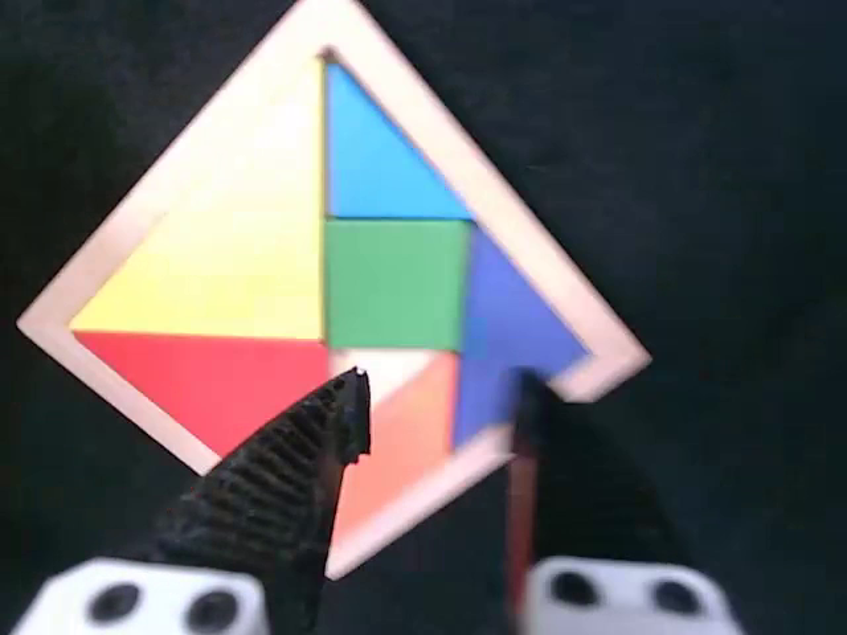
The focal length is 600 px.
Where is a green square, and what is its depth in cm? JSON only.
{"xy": [393, 286], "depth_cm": 15.3}
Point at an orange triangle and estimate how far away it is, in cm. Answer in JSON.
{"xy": [410, 443], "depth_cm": 17.2}
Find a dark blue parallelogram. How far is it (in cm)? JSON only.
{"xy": [510, 326], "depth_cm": 15.7}
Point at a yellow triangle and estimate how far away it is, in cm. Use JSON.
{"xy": [224, 263], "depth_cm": 15.5}
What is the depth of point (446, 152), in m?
0.143
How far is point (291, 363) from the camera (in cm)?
16.6
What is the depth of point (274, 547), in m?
0.084
